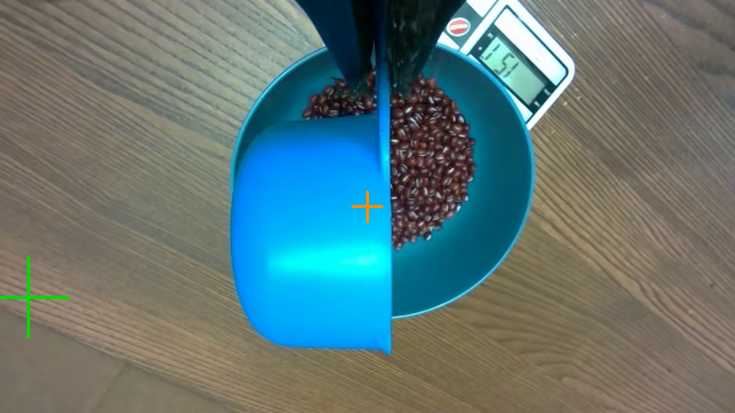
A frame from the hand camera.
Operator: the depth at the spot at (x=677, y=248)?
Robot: About 34.8cm
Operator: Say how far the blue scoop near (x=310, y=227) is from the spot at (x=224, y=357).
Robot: About 35.4cm
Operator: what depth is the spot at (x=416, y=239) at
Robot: About 28.0cm
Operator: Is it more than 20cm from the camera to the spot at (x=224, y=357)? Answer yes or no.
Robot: Yes
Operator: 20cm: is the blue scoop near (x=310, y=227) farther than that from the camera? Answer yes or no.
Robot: No
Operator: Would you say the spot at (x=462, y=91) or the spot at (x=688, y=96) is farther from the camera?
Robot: The spot at (x=688, y=96)
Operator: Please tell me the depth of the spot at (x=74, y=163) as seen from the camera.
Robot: About 29.8cm
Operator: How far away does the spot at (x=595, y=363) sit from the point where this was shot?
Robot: About 40.8cm
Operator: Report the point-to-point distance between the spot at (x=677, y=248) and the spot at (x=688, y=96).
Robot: About 14.4cm
